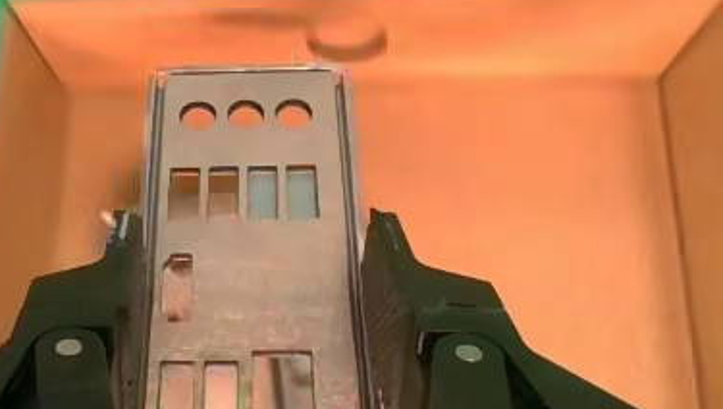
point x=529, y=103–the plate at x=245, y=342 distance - 0.188 metres
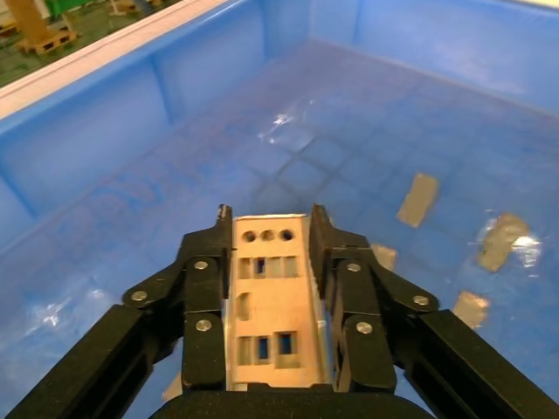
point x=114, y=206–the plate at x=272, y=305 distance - 0.153 metres
